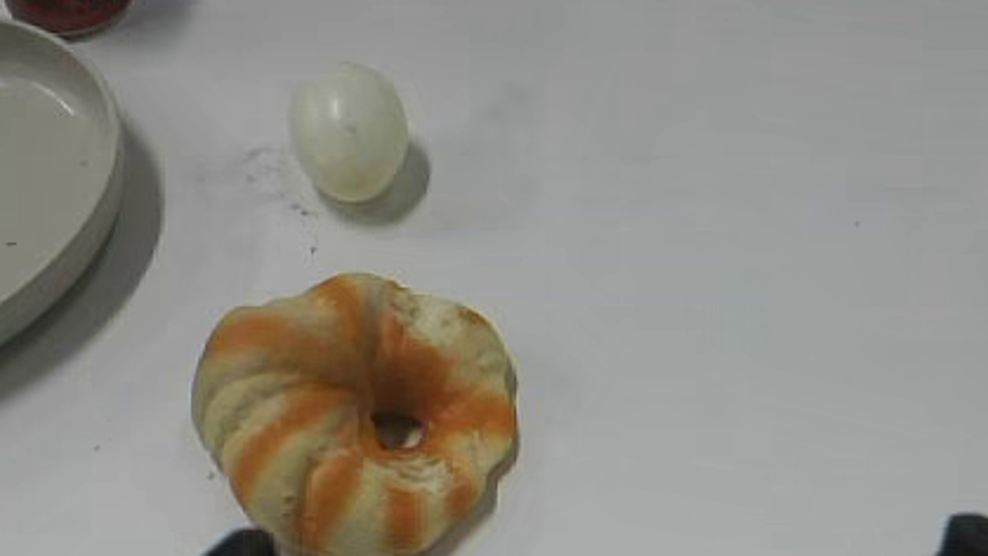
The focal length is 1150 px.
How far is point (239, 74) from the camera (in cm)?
54.4
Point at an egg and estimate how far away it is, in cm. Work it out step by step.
Pixel: (350, 135)
Endpoints: (322, 76), (380, 192)
Span in the image = sqrt((380 - 322)^2 + (192 - 76)^2) = 130 px
Real span ≈ 5.0 cm
Depth = focal length * real span / span in the image = 1150 * 5.0 / 130 = 44.2 cm
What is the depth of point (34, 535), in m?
0.396
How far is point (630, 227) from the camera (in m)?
0.482
